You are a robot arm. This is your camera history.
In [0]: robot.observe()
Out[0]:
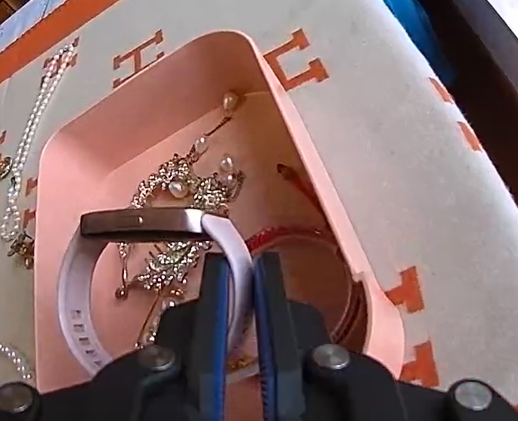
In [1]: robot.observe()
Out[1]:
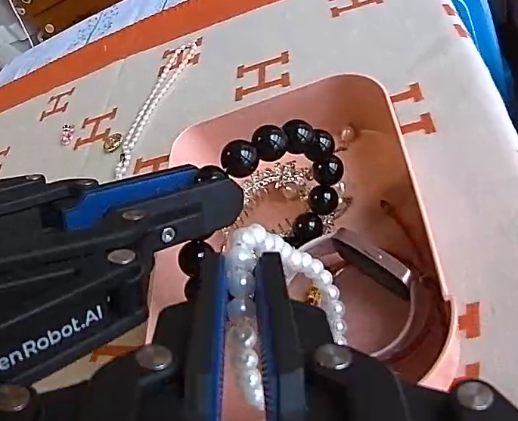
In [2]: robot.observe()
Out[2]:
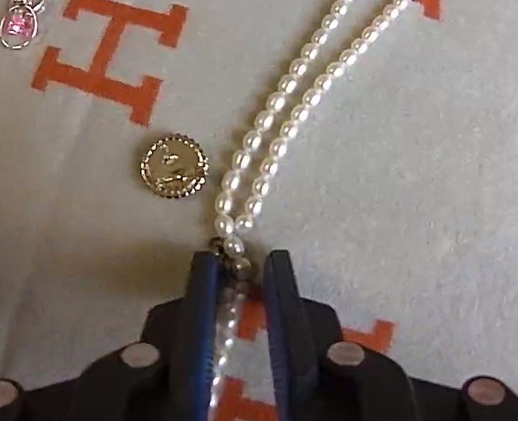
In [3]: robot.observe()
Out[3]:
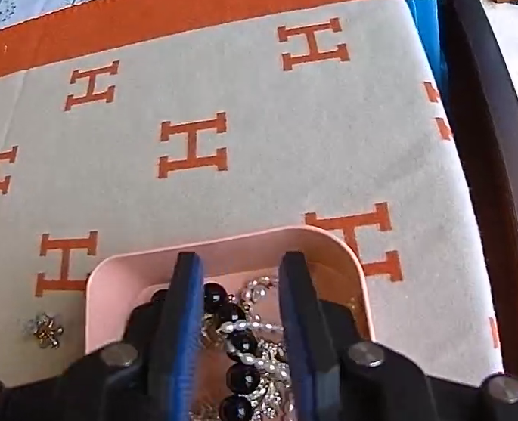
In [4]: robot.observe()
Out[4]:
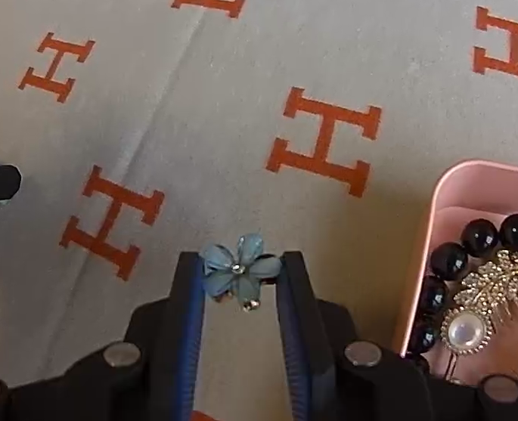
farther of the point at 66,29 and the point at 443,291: point at 66,29
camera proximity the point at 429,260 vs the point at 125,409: point at 125,409
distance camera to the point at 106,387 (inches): 2.9
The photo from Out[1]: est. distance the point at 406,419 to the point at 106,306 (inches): 2.7
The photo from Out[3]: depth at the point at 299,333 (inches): 3.6
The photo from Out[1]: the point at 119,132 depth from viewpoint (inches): 15.5
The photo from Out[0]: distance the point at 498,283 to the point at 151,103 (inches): 7.2
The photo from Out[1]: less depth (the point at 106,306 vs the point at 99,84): point at 106,306
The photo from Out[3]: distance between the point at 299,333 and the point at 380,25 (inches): 10.5
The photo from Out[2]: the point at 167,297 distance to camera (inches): 5.1
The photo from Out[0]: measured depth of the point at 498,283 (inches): 5.7
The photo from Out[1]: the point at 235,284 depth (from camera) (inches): 4.8
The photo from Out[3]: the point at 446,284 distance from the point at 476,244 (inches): 1.1
